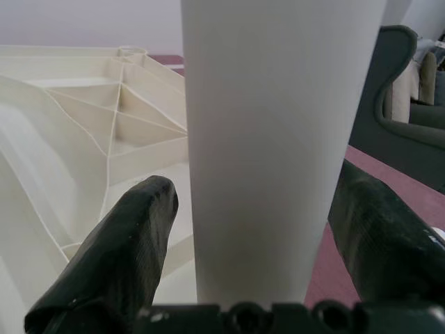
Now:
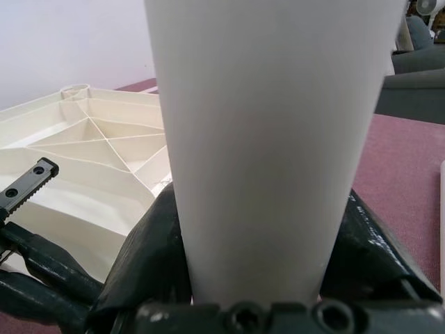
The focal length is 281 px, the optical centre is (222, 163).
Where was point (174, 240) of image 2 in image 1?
on the gripper
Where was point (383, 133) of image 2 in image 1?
hidden
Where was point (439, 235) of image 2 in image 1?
hidden
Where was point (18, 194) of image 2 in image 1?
moved
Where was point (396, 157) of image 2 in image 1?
hidden
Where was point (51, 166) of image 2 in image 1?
moved
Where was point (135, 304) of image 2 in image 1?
on the gripper
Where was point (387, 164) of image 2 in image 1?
hidden
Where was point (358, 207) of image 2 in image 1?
on the gripper
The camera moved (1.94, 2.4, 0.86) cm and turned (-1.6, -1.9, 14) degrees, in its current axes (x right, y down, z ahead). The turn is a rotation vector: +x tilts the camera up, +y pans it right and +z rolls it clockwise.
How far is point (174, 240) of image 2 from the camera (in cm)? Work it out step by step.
Same point in image 1: it moves with the camera, so can't triangulate
Depth ≈ 6.0 cm
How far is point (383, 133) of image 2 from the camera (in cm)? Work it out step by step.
Same point in image 1: hidden, so can't triangulate
Depth ≈ 43.5 cm
